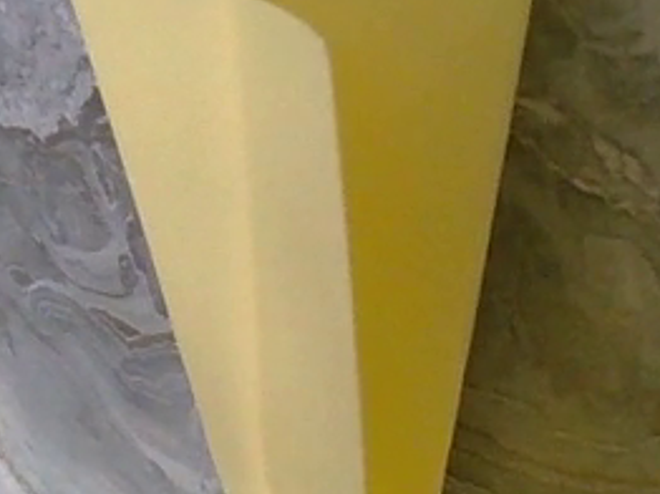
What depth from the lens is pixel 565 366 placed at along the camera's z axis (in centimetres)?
10.3

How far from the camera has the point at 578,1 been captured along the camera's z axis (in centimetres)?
8.5

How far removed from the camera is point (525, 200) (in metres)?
0.10

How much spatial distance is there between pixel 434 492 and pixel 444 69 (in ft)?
0.18

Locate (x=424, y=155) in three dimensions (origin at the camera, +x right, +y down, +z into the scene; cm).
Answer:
(0.9, -0.8, 9.1)

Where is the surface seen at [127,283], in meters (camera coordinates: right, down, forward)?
(-0.039, 0.007, 0.190)

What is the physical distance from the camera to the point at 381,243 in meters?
0.10

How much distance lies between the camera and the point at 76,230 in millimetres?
200

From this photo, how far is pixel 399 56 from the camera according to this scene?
0.281 feet

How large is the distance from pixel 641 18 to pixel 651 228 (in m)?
0.02

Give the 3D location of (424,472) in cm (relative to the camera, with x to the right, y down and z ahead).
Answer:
(1.1, 2.7, 11.4)

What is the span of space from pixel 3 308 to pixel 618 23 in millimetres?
217

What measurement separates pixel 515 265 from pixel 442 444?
24mm

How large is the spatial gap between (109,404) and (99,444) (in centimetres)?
2.3

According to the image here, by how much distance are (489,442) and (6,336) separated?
7.58 inches

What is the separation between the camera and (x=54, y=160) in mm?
195

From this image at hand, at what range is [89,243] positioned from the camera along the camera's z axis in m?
0.20

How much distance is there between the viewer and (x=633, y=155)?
0.09m
